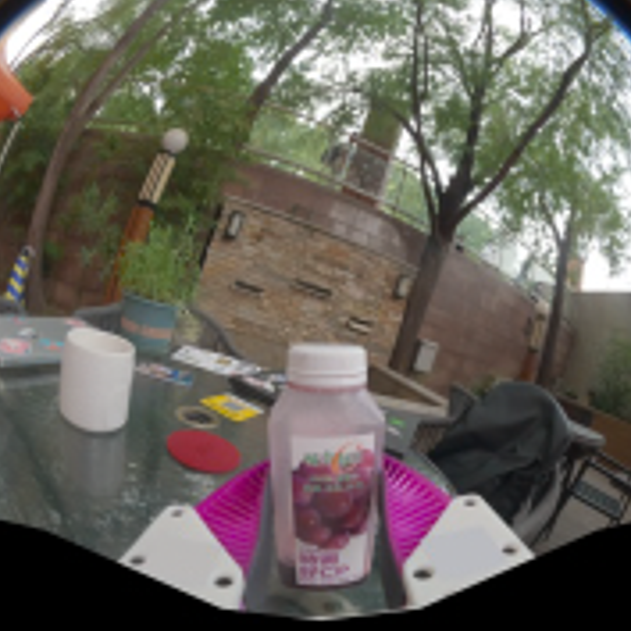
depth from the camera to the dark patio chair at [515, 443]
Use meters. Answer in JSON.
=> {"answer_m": 0.510}
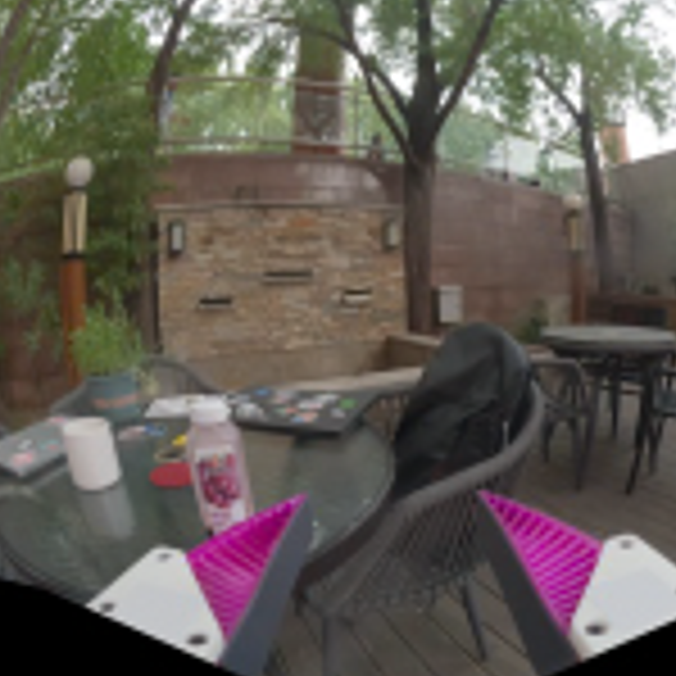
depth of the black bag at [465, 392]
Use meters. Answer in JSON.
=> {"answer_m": 0.797}
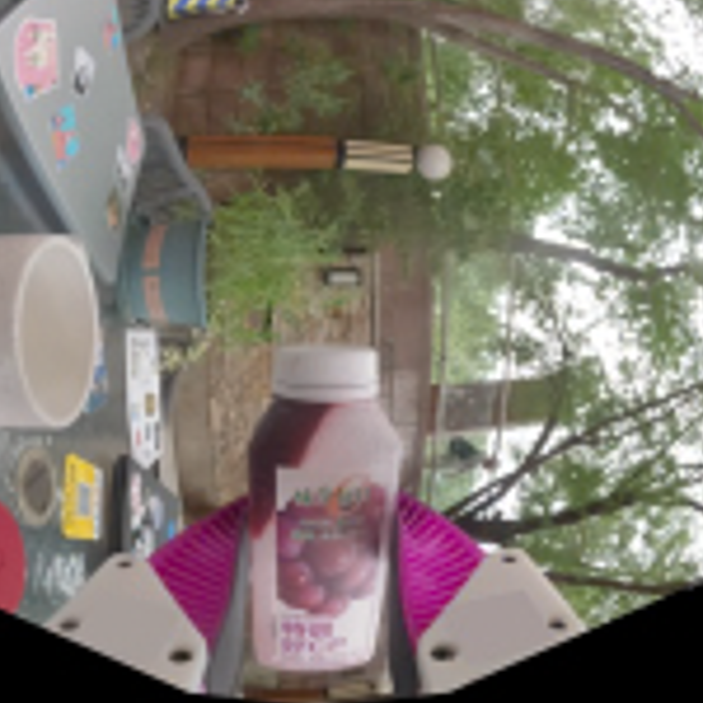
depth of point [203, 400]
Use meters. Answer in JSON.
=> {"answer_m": 3.211}
